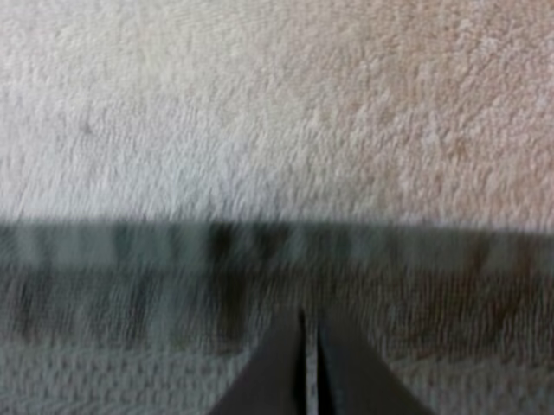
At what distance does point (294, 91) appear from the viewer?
0.625 ft

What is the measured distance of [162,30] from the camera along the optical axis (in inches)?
7.91

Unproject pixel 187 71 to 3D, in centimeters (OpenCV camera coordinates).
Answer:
(-3.6, -5.4, 19.7)

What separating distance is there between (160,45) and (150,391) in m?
0.128

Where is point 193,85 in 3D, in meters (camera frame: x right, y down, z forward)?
(-0.033, -0.048, 0.196)

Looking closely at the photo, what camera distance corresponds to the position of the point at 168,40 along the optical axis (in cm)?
20.0

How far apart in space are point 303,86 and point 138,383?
4.48 inches

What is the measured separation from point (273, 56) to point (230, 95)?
0.021m

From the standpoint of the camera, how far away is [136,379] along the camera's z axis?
0.135m

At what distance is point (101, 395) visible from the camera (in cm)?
13.5

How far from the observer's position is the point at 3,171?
20.3cm

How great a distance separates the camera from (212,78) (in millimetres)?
195

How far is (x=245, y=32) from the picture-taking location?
196 millimetres

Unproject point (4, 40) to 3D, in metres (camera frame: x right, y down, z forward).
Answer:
(-0.110, -0.070, 0.210)

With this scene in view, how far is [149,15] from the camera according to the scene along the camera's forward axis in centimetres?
20.3
